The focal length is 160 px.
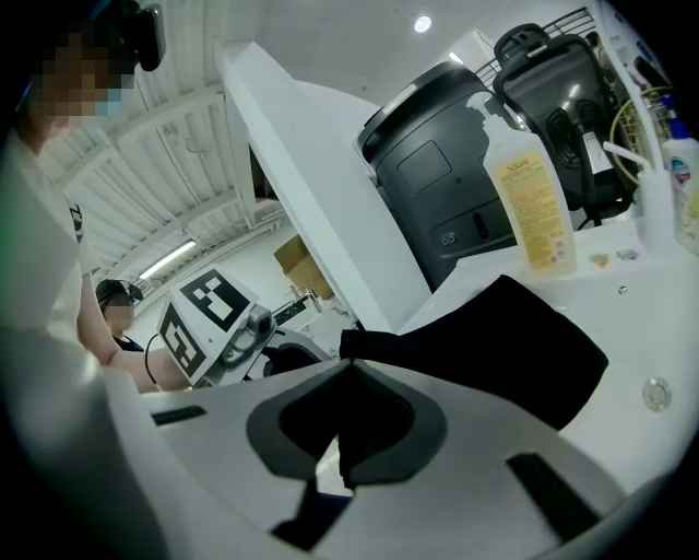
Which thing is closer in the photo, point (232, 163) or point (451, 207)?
point (451, 207)

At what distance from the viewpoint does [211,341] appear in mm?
95

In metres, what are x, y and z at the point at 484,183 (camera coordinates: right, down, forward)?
(0.381, -0.278, 0.362)

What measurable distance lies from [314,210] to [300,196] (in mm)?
84

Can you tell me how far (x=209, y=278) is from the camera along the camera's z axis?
0.409ft

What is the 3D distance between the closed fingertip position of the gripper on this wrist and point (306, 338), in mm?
116

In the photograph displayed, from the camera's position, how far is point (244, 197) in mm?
2202

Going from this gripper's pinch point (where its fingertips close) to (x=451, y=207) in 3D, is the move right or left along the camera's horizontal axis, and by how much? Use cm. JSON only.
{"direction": "right", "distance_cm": 32.4}

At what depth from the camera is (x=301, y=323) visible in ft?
3.167

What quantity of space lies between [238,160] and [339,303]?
213.7 cm

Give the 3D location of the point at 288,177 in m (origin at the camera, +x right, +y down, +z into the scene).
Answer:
(-0.226, -0.361, 0.512)

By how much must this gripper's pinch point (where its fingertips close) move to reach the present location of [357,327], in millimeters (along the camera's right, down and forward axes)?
(32, 187, 699)

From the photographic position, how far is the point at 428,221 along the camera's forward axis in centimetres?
53.8

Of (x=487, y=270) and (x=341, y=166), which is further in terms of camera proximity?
(x=341, y=166)

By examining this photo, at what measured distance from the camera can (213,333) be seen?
100mm

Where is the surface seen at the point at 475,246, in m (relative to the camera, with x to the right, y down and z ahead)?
(0.403, -0.107, 0.463)

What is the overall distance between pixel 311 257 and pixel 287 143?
1230mm

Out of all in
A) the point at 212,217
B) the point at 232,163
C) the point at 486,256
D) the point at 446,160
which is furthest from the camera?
the point at 212,217

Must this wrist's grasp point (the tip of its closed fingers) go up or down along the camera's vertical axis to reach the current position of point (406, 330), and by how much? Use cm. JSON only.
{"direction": "down", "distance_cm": 4.1}

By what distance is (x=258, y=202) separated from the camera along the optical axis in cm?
255.6

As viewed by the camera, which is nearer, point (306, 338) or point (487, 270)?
point (306, 338)

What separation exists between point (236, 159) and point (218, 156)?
28.1 centimetres

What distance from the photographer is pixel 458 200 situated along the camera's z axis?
436 mm

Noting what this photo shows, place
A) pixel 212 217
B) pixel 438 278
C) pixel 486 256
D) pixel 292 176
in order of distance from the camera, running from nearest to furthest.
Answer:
pixel 486 256, pixel 292 176, pixel 438 278, pixel 212 217

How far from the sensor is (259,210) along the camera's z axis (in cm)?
281.3

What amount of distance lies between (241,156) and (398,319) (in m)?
2.358

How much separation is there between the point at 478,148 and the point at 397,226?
36.8 centimetres
